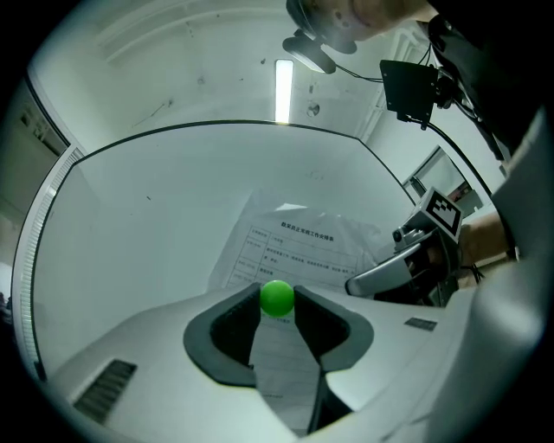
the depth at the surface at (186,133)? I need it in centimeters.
About 24.9 centimeters

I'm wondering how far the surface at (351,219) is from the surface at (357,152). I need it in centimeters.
About 34.9 centimeters

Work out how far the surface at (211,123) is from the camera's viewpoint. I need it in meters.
About 0.282 meters

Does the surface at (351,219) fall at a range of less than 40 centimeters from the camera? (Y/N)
Y

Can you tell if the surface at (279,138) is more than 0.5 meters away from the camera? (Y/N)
N

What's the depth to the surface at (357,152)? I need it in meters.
About 0.406 meters

